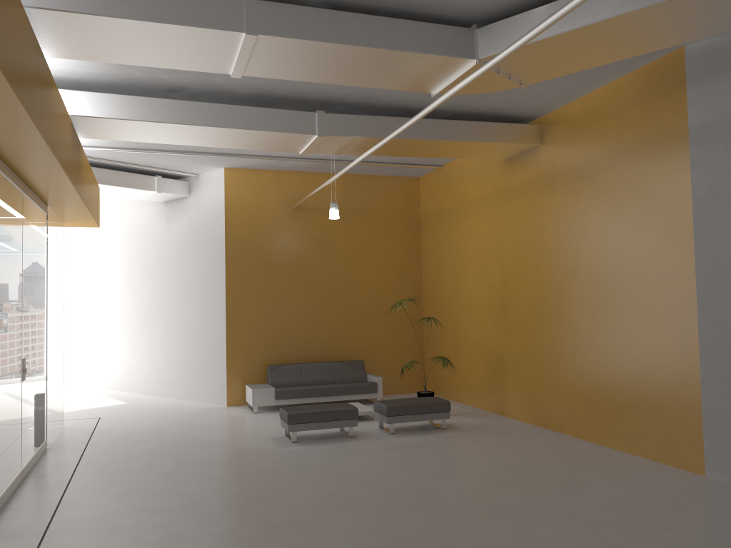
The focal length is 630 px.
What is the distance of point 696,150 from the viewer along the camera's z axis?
661 centimetres

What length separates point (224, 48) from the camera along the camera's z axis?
5.57 m

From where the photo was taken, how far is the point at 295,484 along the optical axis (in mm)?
6506

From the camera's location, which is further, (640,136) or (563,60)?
(640,136)

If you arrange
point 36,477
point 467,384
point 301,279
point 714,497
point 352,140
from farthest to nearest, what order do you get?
point 301,279 > point 467,384 > point 352,140 > point 36,477 > point 714,497

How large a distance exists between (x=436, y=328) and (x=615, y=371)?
5117 millimetres

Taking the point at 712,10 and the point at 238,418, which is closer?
the point at 712,10

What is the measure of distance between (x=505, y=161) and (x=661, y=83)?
3287 millimetres

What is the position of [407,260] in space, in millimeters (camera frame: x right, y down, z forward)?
(881, -289, 13131)

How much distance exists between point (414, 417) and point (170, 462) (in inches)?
133

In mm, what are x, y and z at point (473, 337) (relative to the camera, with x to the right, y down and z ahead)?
(1900, 1110, 11120)

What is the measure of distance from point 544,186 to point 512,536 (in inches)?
217

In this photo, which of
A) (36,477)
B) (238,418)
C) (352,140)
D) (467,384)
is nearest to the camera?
(36,477)

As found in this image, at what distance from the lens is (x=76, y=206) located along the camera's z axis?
28.8 ft

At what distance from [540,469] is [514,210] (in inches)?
170

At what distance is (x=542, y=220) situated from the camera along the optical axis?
9.14 m

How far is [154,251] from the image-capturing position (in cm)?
1360

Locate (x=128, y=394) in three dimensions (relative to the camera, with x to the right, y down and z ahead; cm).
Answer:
(-518, 263, 1385)

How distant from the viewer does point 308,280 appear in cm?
1243

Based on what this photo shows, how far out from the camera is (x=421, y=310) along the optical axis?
43.2ft

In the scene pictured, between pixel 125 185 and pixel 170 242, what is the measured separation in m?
1.79

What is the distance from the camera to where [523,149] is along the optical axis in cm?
940
